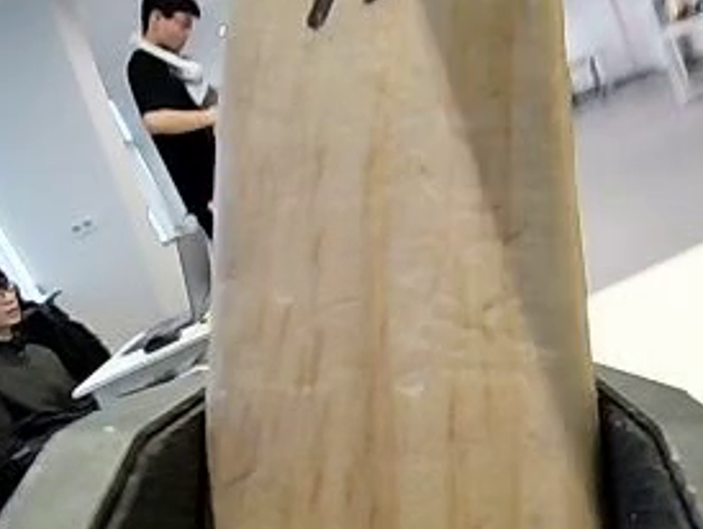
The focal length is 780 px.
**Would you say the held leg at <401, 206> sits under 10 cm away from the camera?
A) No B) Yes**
B

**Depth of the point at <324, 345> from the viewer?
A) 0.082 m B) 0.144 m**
A

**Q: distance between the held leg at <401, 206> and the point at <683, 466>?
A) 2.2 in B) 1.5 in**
B

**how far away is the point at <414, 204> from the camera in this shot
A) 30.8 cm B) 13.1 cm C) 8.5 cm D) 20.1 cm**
C

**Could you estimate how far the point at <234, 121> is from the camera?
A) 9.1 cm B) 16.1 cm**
A

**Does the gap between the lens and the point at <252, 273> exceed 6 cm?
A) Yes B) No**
A

